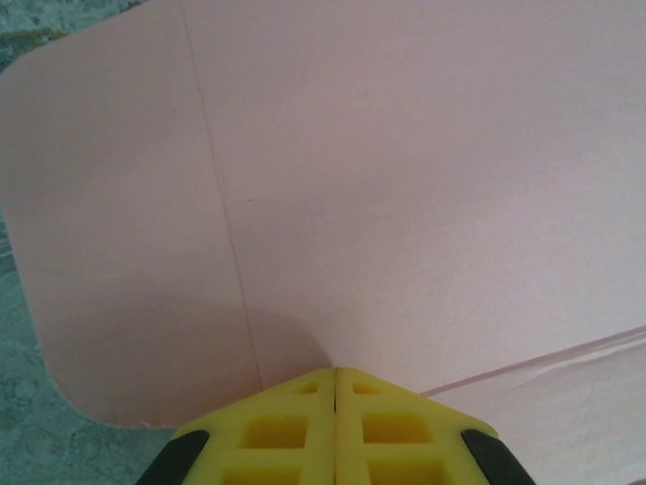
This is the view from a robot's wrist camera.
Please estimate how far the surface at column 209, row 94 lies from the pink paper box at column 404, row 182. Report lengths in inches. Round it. 2 inches
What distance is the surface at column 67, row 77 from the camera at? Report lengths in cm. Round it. 9 centimeters
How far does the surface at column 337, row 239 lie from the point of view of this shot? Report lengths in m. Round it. 0.10 meters
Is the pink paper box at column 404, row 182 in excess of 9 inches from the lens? No
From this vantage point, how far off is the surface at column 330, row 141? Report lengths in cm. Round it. 10 centimeters
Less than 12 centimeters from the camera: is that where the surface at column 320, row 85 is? Yes
